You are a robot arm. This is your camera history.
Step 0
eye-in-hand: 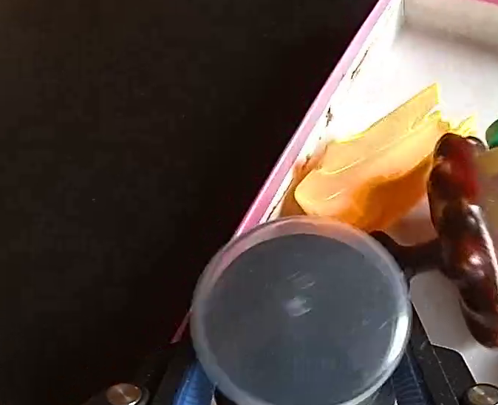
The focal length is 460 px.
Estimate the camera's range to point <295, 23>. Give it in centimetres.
22.5
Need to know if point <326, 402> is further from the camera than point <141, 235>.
No
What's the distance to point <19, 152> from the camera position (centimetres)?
23.1
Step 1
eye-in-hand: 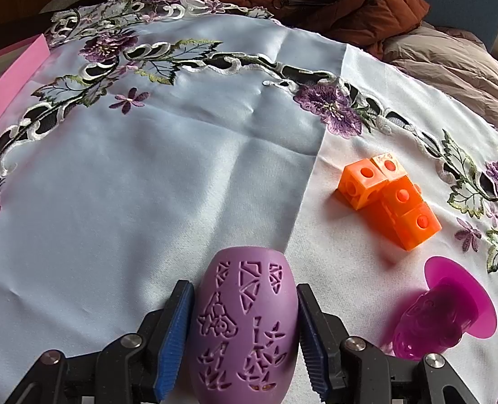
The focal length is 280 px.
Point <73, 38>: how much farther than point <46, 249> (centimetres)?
12.7
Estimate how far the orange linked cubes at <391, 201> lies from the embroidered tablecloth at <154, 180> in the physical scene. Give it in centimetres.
13.4
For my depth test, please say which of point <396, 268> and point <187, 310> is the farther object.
point <396, 268>
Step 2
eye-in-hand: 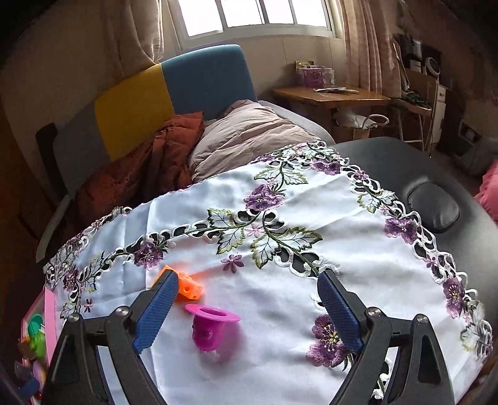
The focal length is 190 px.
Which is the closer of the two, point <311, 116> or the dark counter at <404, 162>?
dark counter at <404, 162>
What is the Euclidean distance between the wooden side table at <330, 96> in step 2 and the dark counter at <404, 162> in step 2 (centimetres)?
54.4
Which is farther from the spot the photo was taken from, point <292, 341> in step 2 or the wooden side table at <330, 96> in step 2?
wooden side table at <330, 96> in step 2
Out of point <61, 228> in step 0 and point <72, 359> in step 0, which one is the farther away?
point <61, 228> in step 0
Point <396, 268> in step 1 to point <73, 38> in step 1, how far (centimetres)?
39.1
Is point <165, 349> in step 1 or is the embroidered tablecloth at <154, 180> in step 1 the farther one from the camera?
embroidered tablecloth at <154, 180> in step 1
